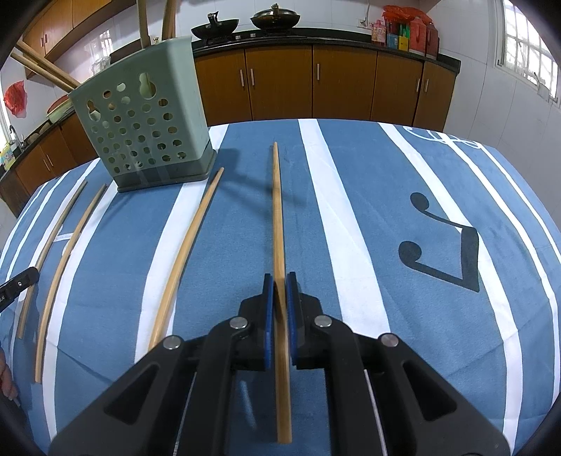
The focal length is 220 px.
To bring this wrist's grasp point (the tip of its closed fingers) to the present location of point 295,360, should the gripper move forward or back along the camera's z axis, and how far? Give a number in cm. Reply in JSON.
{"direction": "back", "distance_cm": 6.3}

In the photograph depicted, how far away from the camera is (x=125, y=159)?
0.180 meters

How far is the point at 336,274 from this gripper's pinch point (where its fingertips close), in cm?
3.8

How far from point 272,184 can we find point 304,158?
5.5 cm

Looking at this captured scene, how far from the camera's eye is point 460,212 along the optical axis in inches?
6.57

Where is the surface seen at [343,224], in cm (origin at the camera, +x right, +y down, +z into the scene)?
(5.0, -0.3, 16.3)

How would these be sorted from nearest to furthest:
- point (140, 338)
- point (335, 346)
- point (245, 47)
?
point (335, 346), point (140, 338), point (245, 47)

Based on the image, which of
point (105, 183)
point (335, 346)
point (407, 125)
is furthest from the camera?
point (407, 125)

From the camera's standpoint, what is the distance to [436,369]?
8.4 centimetres

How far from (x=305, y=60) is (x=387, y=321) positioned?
133.6 centimetres

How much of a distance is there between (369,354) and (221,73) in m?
1.360

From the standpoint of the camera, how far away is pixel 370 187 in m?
0.192

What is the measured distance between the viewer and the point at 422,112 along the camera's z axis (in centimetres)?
119.6

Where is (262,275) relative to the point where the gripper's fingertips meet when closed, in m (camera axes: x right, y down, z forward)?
(-0.012, -0.006, 0.009)

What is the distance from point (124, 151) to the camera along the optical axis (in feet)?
0.564

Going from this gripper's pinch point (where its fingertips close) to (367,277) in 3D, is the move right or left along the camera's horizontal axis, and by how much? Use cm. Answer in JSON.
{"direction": "right", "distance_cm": 5.8}

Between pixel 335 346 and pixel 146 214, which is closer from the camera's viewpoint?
pixel 335 346

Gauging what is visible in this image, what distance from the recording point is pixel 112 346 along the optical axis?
0.332ft

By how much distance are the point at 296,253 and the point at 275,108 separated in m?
1.299

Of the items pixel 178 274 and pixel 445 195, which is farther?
pixel 445 195

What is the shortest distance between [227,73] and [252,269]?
1.277 m

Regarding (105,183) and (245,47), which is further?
(245,47)

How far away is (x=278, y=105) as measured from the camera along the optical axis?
1.183m

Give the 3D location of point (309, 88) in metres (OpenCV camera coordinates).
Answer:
(0.185, -0.854, 1.105)

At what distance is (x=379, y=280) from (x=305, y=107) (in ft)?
4.413

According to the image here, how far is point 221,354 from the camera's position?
60mm

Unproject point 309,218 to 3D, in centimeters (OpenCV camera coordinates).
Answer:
(2.4, -0.8, 16.9)
